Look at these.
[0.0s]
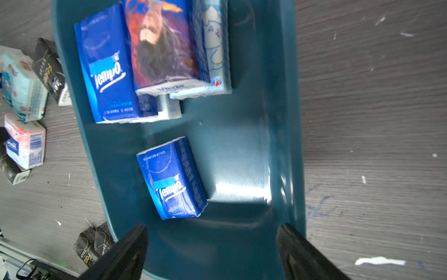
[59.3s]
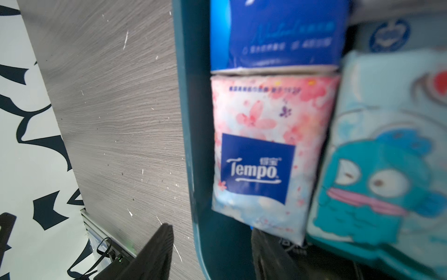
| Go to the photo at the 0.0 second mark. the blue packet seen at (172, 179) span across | 53 mm. |
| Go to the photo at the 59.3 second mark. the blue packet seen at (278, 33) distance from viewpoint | 56 mm. |
